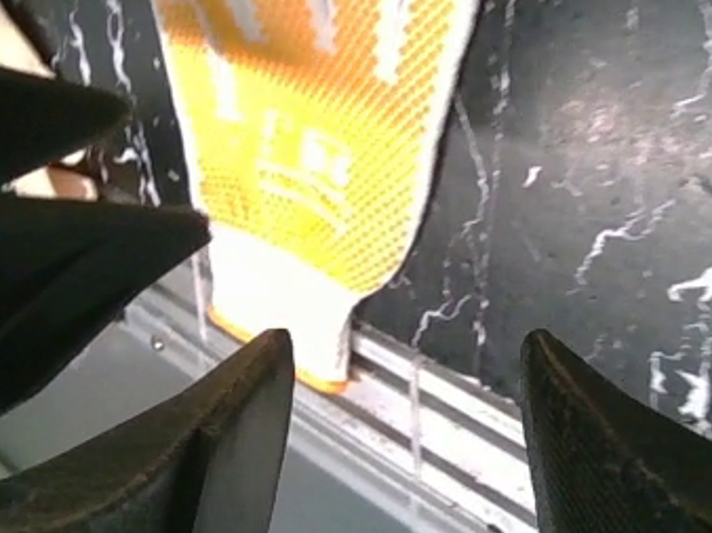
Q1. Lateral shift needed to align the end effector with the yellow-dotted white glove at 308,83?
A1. left: 3.8cm

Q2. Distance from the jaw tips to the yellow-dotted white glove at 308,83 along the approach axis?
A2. about 15.1cm

